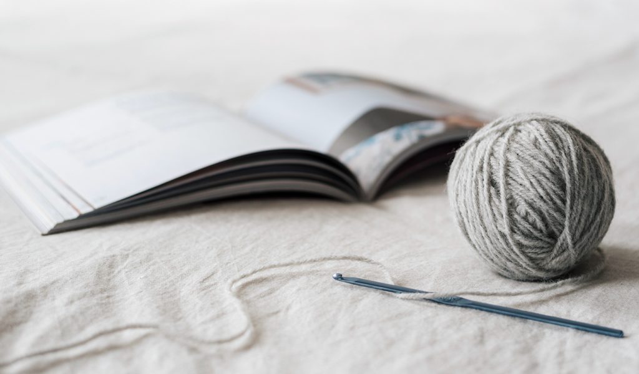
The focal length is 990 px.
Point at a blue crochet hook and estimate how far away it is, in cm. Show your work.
Location: (481, 305)
Edges: (333, 277), (621, 334)
Span in the image = √((621 − 333)² + (334 − 277)²) = 294 px
Real span ≈ 13.4 cm
Distance from the camera = focal length × real span / span in the image = 990 × 13.4 / 294 = 45.1 cm
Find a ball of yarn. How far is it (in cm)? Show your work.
Location: (532, 195)
Edges: (477, 131), (583, 258)
Span in the image = √((583 − 477)² + (258 − 131)²) = 165 px
Real span ≈ 7.9 cm
Distance from the camera = focal length × real span / span in the image = 990 × 7.9 / 165 = 47.4 cm
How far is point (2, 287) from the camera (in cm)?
45.9
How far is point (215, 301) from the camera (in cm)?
46.1
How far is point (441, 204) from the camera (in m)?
0.61
